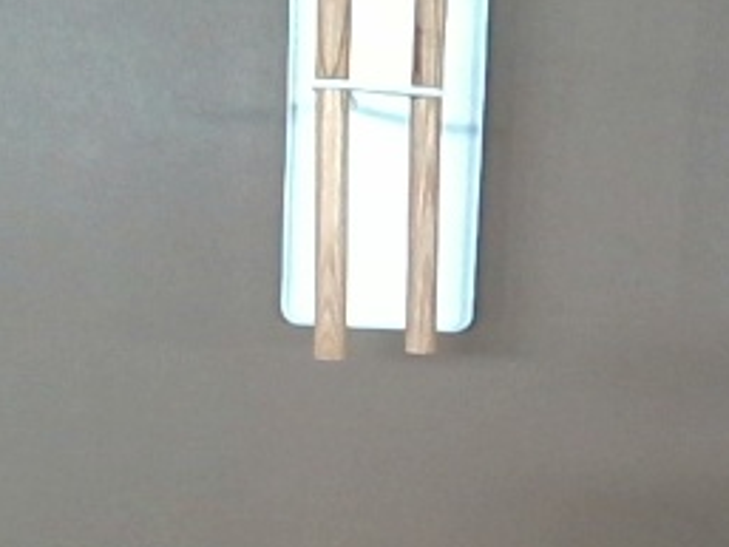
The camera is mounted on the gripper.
How far is the point at 46,386 to the point at 696,267? I need it in inches. I get 14.6 inches.
What is the direct line distance between the point at 727,466 and the point at 716,245? I need it in inches. That's roughly 5.0 inches.
For this image, determine the depth of the point at 313,446. I need it in inches. I'd estimate 24.6 inches.
How far is the point at 313,446 to the point at 55,403? I need it in inches. Looks like 5.8 inches.
Let me know the depth of the point at 696,267. I need it in inches. Roughly 23.6 inches from the viewpoint.
